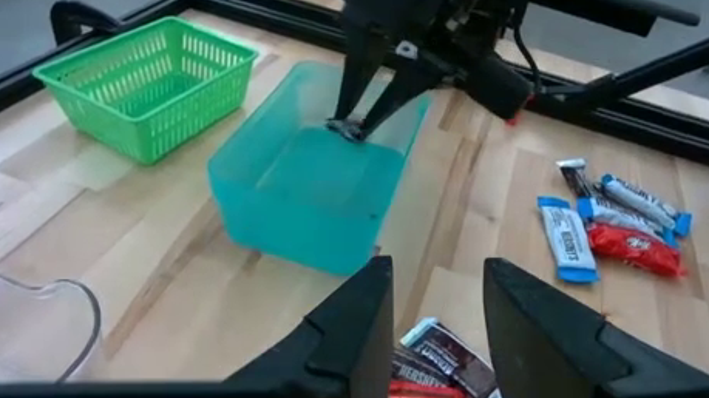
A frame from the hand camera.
In which lateral direction, left or right, does the teal bin seen at (303, 184) sit relative to the gripper?
Left.
Please say distance from gripper finger tip until the red candy bar seen at (623, 242).
About 0.362 metres.
remaining gripper advance to the teal bin seen at (303, 184)?
About 0.311 metres.
